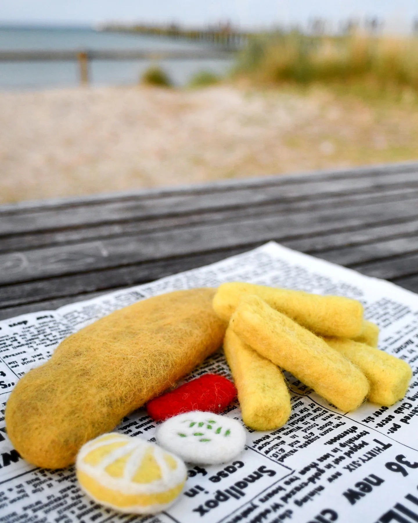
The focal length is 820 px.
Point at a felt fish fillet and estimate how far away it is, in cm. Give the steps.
Position in the image: (109, 373)
Opposite edges: (12, 442), (212, 296)
Size in pixels = sqrt((212 - 12)**2 + (442 - 296)**2) = 248 px
Real size ~ 12.4 cm
Distance = focal length * real size / size in pixels = 820 * 12.4 / 248 = 41.0 cm
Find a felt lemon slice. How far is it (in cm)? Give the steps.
Position in the image: (130, 474)
Opposite edges: (77, 461), (182, 486)
Size in pixels = sqrt((182 - 77)**2 + (486 - 461)**2) = 108 px
Real size ~ 4.5 cm
Distance = focal length * real size / size in pixels = 820 * 4.5 / 108 = 34.2 cm
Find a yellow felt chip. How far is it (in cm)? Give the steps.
Position in the image: (297, 308)
Opposite edges: (216, 292), (362, 320)
Size in pixels = sqrt((362 - 216)**2 + (320 - 292)**2) = 149 px
Real size ~ 8.0 cm
Distance = focal length * real size / size in pixels = 820 * 8.0 / 149 = 44.0 cm
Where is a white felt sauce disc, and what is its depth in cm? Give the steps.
Position in the image: (203, 436)
Opposite edges: (156, 433), (244, 441)
Size in pixels = sqrt((244 - 156)**2 + (441 - 433)**2) = 88 px
Real size ~ 4.1 cm
Distance = focal length * real size / size in pixels = 820 * 4.1 / 88 = 38.2 cm
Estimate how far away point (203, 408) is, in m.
0.41
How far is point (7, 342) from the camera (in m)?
0.46
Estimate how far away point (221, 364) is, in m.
0.46
